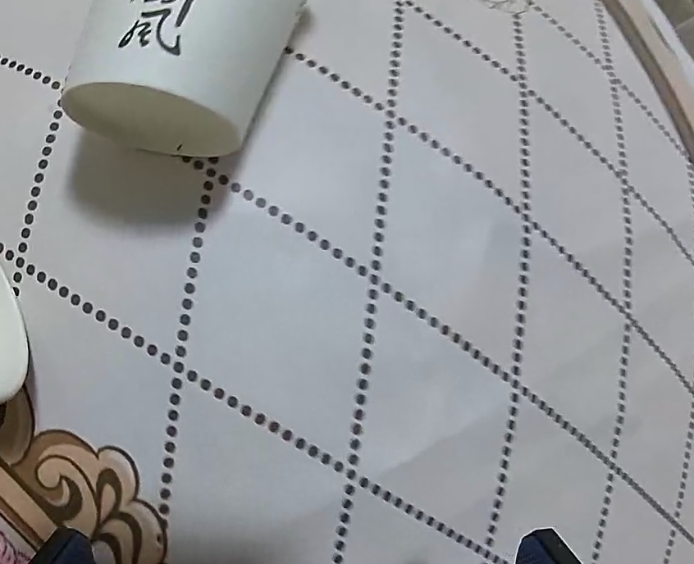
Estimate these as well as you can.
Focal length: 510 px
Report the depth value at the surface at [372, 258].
0.16 m, roughly.
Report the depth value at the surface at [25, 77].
0.14 m, roughly.
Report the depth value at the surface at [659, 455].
0.19 m, roughly.
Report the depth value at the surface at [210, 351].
0.14 m, roughly.
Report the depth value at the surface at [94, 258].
0.14 m, roughly.
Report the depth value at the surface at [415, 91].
0.18 m, roughly.
